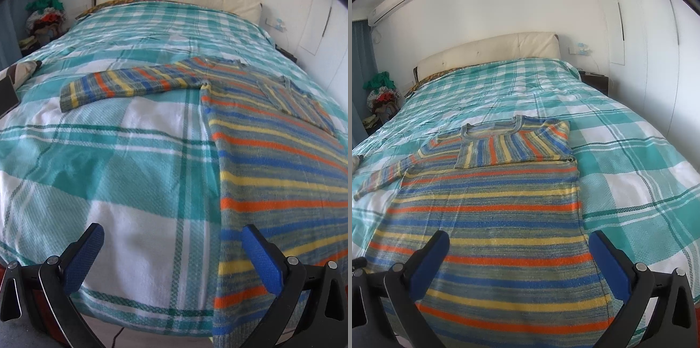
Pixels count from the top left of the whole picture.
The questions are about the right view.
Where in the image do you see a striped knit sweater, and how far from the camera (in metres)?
[488, 203], 0.237 metres

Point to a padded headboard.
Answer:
(488,50)

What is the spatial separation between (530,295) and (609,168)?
0.238m

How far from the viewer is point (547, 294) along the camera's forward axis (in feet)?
0.435

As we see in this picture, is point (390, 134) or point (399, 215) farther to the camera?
point (390, 134)

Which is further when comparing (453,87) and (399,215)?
(453,87)

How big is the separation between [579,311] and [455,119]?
26.16 inches

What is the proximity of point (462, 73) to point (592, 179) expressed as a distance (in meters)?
1.628

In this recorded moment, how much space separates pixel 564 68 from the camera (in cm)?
128.2

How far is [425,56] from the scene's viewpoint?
1.357m

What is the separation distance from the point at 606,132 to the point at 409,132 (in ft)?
2.540

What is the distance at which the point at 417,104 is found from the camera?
1.196 meters

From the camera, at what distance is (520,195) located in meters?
0.244

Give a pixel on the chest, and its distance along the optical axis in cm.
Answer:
(498, 182), 27.1 cm

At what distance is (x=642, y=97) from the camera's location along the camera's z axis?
3.645 feet

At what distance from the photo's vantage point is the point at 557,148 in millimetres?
326

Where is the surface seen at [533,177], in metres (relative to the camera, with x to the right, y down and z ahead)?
(0.011, 0.005, 0.271)

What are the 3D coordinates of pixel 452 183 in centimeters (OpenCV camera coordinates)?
(-13.3, 1.7, 27.8)

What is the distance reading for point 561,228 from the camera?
0.639ft

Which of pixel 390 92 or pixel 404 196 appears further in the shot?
pixel 390 92
